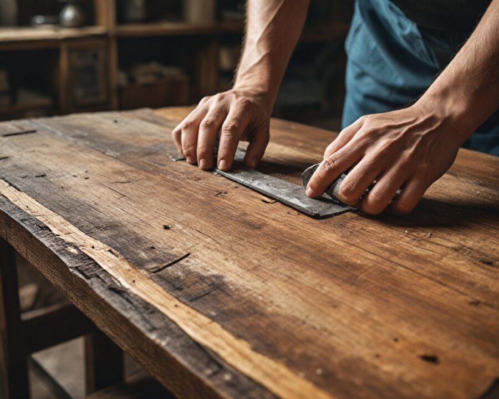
(1) Give the depth of the wooden crate at column 156, row 93 relative to the camera.
Solution: 3.64 metres
